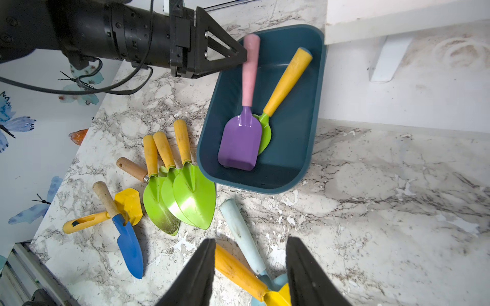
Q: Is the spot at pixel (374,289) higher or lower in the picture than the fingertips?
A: lower
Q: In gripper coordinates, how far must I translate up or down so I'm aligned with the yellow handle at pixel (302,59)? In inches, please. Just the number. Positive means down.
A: -3.5
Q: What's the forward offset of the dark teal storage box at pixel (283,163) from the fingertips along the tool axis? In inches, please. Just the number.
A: 6.7
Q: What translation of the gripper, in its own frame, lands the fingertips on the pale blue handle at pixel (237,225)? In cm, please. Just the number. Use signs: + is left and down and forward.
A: (+1.3, +11.0, +11.3)
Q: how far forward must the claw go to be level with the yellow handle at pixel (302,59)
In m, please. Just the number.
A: 0.220
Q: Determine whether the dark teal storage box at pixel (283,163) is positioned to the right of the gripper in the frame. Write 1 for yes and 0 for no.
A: 1
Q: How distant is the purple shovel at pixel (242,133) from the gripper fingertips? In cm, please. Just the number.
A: 19.8
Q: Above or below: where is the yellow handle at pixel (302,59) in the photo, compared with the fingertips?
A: above
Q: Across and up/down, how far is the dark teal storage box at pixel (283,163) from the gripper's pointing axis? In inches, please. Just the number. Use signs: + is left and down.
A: (-2.2, +1.8)
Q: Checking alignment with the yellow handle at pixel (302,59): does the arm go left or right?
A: right
